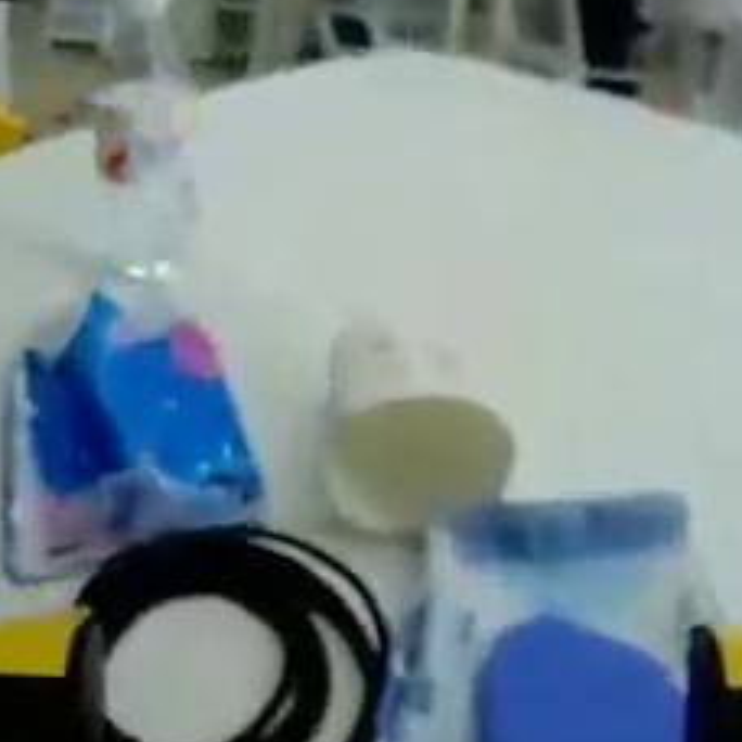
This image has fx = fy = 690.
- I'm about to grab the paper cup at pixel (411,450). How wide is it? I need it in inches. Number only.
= 2.6
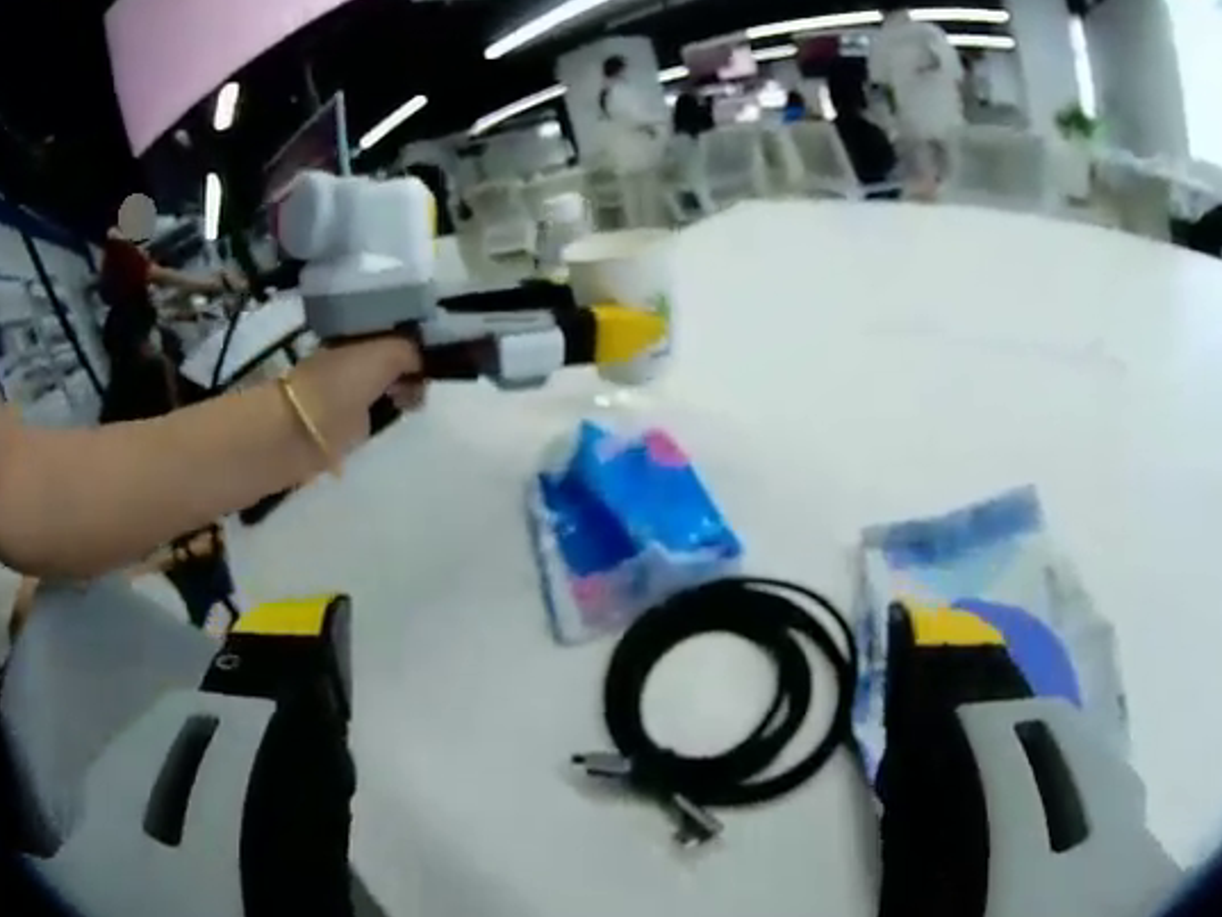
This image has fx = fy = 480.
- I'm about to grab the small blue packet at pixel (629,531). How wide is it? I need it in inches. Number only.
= 4.3
